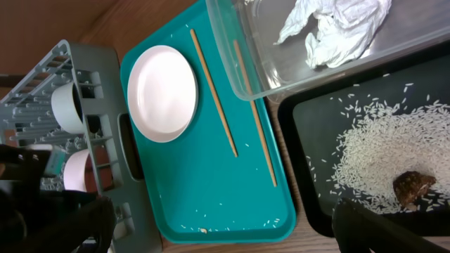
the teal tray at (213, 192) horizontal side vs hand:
Left.
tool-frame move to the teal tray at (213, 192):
Left: 19 mm / down: 214 mm / forward: 256 mm.
